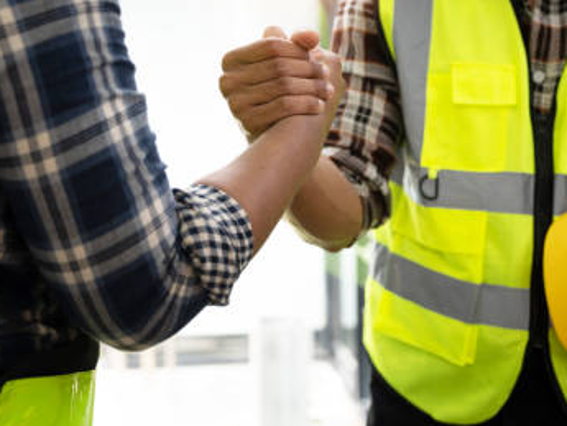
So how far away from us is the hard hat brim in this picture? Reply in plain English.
The camera is 115.8 cm from the hard hat brim.

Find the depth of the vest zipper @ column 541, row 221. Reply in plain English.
122.9 cm.

